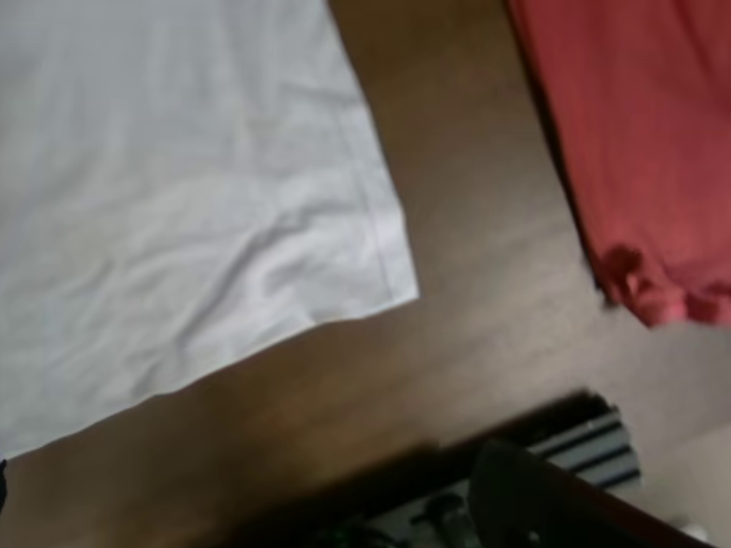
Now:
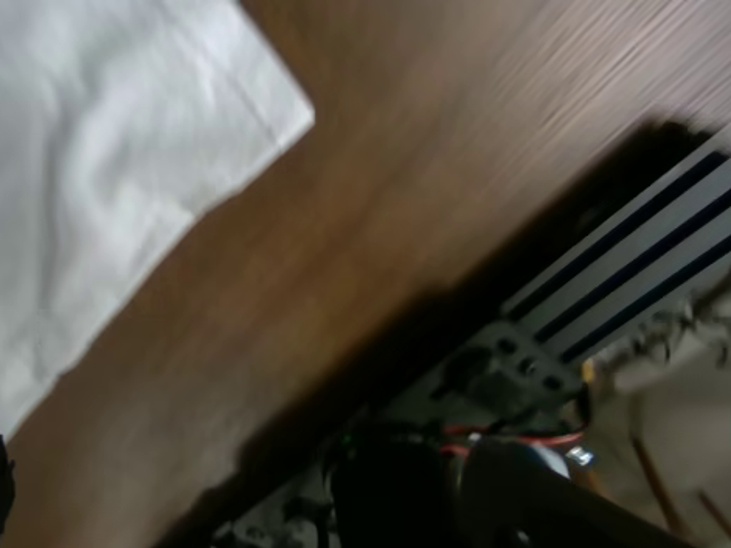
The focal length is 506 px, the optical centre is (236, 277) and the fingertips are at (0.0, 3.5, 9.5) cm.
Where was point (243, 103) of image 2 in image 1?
[380, 271]
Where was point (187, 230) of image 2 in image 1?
[307, 331]
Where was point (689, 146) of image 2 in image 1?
[602, 413]
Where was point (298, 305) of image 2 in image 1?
[341, 421]
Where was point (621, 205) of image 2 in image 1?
[559, 434]
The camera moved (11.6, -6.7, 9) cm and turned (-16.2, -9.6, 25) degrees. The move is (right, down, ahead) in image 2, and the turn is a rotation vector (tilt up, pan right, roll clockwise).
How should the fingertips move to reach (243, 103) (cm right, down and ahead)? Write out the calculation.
In image 1: (380, 271)
Lens distortion: small
With the camera's turn undone = (380, 271) rotated by (16.2, 9.6, -25) degrees = (436, 32)
Disparity in x = 436 - 243 = 193 px
Pixels from centre = 436 - 236 = 200 px
Depth = (focal length · move right - pixels from centre · move ahead) / disparity = (506 · 11.6 - 200 · 9) / 193 = (5869.6 - 1800) / 193 = 4069.6 / 193 = 21.1 cm
Right of the camera = (x - centre x) · depth / focal length = (243 - 236) · 21.1 / 506 = 0.3 cm
Down from the camera = (y - centre y) · depth / focal length = (103 - 277) · 21.1 / 506 = -7.3 cm
From the fingertips = (right, down, depth) - fingertips = (0.3, -7.3, 21.1) - (0.0, 3.5, 9.5) = (0.3, -10.8, 11.6) cm
Would closing now pinch that exact spot? no
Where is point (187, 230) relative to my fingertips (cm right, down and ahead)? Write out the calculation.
In image 1: (307, 331)
Lens distortion: small
With the camera's turn undone = (307, 331) rotated by (16.2, 9.6, -25) degrees = (382, 134)
Disparity in x = 382 - 187 = 195 px
Pixels from centre = 382 - 236 = 146 px
Depth = (focal length · move right - pixels from centre · move ahead) / disparity = (506 · 11.6 - 146 · 9) / 195 = (5869.6 - 1314) / 195 = 4555.6 / 195 = 23.4 cm
Right of the camera = (x - centre x) · depth / focal length = (187 - 236) · 23.4 / 506 = -2.3 cm
Down from the camera = (y - centre y) · depth / focal length = (230 - 277) · 23.4 / 506 = -2.2 cm
From the fingertips = (right, down, depth) - fingertips = (-2.3, -2.2, 23.4) - (0.0, 3.5, 9.5) = (-2.3, -5.7, 13.9) cm
Would closing now pinch that exact spot? no
